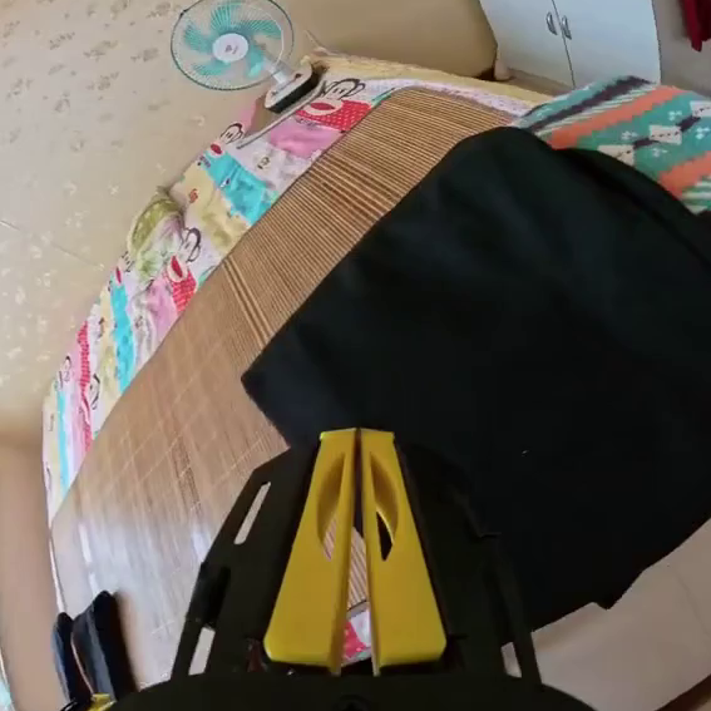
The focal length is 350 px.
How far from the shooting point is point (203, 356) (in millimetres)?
685

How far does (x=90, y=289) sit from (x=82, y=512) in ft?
3.047

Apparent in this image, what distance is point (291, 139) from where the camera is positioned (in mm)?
825

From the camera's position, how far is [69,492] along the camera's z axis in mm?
938

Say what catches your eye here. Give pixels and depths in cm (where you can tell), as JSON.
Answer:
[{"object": "pants", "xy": [552, 356]}, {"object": "small fan", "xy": [231, 43]}, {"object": "mat", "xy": [201, 418], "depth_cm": 62.7}]

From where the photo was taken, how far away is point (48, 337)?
4.146 feet

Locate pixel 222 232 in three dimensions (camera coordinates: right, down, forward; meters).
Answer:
(-0.320, -0.314, 0.825)

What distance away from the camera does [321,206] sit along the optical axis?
2.122 feet

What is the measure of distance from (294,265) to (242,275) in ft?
0.468

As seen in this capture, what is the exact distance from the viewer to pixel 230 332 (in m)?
0.662

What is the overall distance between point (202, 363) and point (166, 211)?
0.670 m

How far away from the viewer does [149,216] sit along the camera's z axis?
1047 mm

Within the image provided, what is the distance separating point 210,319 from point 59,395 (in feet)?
3.911

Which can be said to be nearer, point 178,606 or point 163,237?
point 178,606

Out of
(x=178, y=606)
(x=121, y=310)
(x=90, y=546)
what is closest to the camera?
(x=178, y=606)

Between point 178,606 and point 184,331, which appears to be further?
point 184,331

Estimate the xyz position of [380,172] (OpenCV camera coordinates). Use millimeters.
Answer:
(44, -329, 599)

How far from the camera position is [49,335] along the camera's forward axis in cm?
126.3
